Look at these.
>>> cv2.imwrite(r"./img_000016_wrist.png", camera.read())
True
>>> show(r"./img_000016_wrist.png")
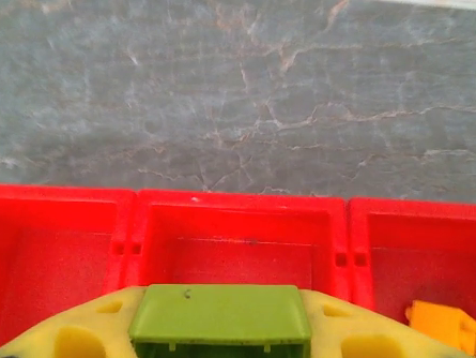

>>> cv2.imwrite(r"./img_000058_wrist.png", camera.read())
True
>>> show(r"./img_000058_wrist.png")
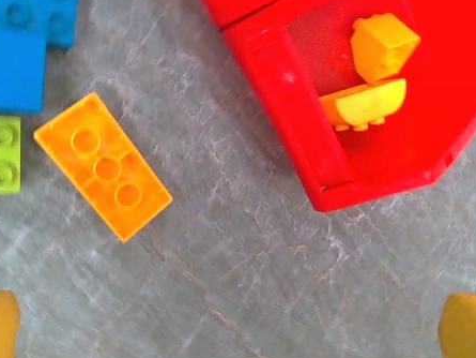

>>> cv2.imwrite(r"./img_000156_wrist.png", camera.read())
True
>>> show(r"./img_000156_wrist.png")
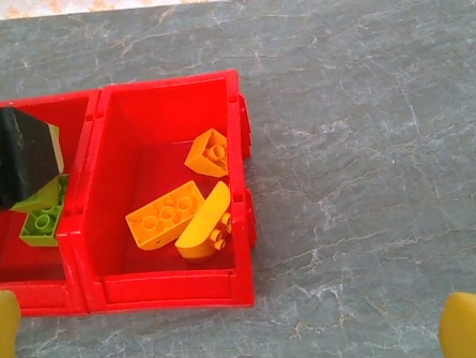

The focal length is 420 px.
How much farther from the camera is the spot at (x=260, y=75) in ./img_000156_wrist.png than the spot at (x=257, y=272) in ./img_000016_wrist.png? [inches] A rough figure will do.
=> 6 in.
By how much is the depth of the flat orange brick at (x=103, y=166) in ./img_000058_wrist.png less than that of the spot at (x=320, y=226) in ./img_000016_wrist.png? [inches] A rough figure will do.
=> 2 in.
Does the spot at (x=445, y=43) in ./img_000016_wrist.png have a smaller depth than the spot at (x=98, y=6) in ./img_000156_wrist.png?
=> Yes.
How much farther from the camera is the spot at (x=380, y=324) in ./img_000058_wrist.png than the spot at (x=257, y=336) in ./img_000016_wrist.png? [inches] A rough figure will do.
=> 10 in.
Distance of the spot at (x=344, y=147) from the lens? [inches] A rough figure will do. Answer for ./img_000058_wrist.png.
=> 11 in.
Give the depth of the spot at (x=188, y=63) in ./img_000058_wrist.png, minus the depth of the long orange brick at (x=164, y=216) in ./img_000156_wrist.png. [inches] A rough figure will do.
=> -5 in.
